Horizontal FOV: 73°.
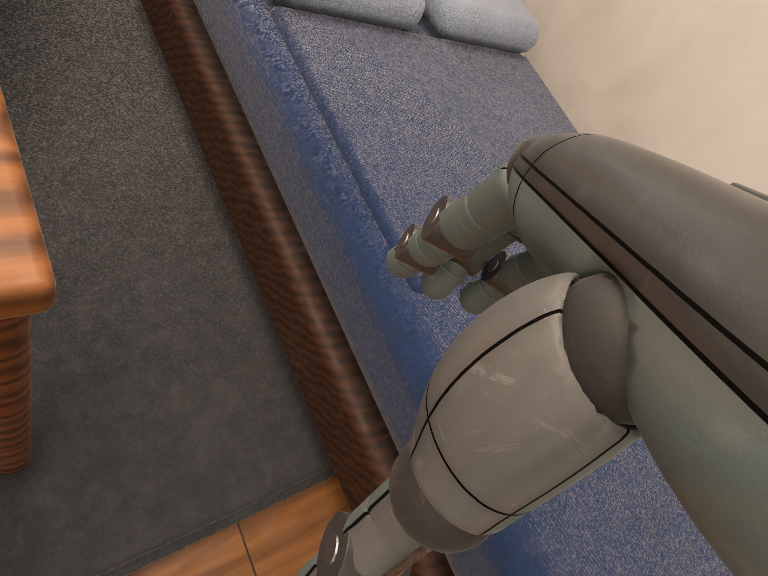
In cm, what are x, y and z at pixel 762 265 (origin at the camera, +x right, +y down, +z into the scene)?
(4.8, -0.3, 6.6)

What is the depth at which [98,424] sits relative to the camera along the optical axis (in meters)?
1.068

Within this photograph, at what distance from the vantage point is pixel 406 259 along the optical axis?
218 millimetres

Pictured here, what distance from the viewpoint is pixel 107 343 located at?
3.788ft

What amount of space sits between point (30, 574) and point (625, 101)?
7.666 ft

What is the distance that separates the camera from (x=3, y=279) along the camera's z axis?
415 millimetres

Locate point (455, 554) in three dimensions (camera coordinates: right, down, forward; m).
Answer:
(0.138, 0.513, 0.995)

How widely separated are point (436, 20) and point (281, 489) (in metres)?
1.459

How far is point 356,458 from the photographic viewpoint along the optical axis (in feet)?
3.783

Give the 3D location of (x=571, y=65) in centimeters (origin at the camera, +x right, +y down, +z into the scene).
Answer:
(80.6, -95.6, 222.0)

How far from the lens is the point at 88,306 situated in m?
1.173

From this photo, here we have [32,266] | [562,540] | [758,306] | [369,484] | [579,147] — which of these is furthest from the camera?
[369,484]

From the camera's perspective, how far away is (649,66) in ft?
6.521

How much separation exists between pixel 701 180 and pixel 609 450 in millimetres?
49

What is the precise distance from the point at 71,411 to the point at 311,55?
96.6 centimetres

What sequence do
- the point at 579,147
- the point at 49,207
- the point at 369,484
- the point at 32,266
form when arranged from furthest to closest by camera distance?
1. the point at 49,207
2. the point at 369,484
3. the point at 32,266
4. the point at 579,147

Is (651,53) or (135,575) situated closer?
(135,575)

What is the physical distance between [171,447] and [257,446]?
0.622 feet

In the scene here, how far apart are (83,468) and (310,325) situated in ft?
1.755

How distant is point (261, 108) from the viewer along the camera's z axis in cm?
127.6

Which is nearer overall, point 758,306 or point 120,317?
point 758,306

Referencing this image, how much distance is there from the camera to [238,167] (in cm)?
135.8

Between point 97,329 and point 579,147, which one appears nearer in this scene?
point 579,147
